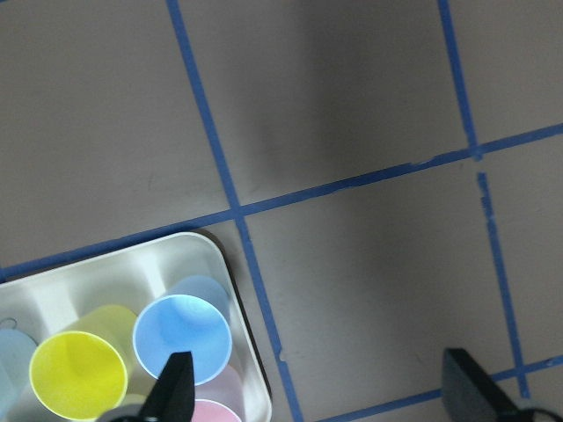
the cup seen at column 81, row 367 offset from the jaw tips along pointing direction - 18.4 cm
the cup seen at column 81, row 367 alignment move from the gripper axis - left by 18.9 cm, then down by 9.7 cm
